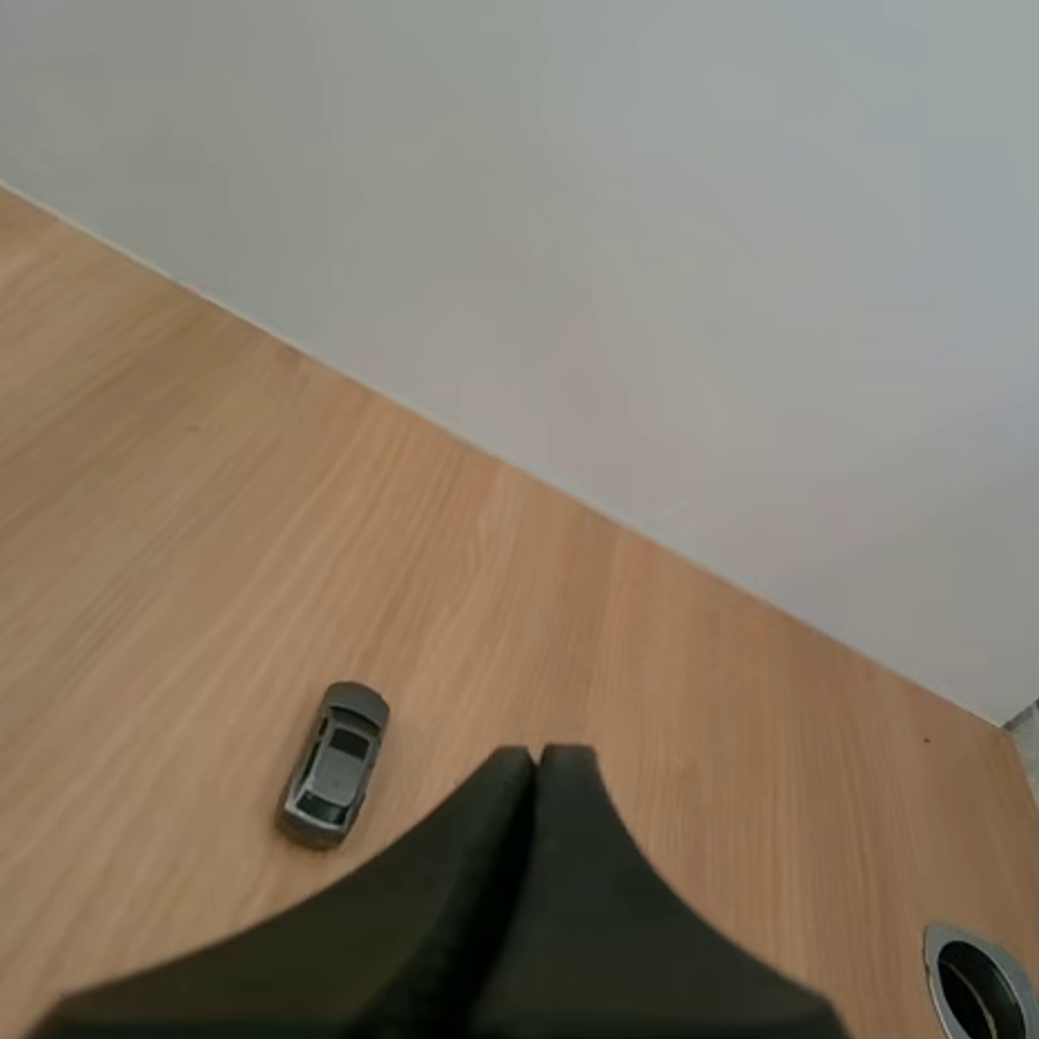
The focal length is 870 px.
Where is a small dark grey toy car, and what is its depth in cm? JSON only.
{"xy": [319, 803], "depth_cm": 29.2}
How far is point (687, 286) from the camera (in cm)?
45.2
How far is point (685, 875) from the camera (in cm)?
38.1
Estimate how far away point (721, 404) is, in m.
0.491
